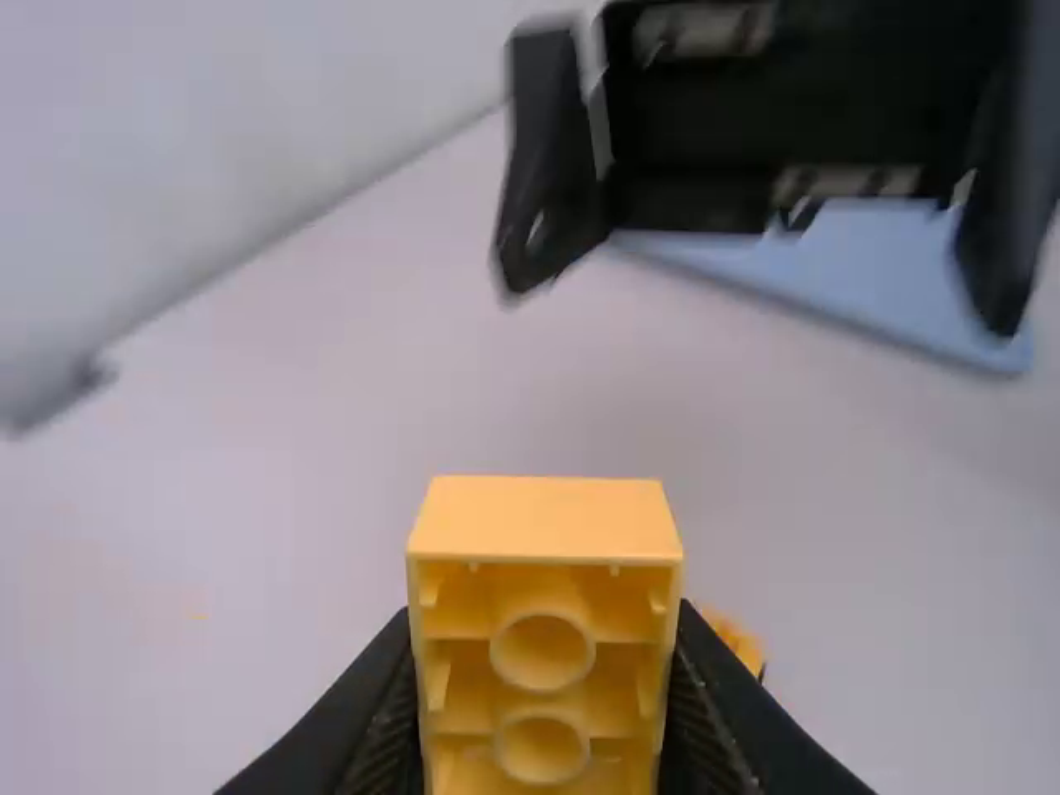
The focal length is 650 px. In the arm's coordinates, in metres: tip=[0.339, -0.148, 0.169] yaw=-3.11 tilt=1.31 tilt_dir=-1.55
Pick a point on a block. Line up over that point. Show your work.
Block: at (547, 578)
Going straight down, the gripper lands at: (547, 638)
Gap right in the image: about -0.001 m
Gap up in the image: about -0.005 m (measured in the arm's xy plane; from this camera angle, the point appears above the landing spot)
Image right, in the arm's axes = (cos(yaw), sin(yaw)) = (cos(-3.11), sin(-3.11)) = (-1.000, -0.032)
Image up, in the arm's axes = (-sin(yaw), cos(yaw)) = (0.032, -1.000)
Move = gap right * image right + gap up * image up = -0.001 * (-1.000, -0.032) + (-0.005) * (0.032, -1.000) = (0.001, 0.005) m
Goal = tip + move = (0.339, -0.148) + (0.001, 0.005) = (0.340, -0.143) m
Length of the move = sqrt(0.001^2 + 0.005^2) = 0.005 m
Lined up before the move (within 0.02 m)? 0.005 < 0.02, so yes
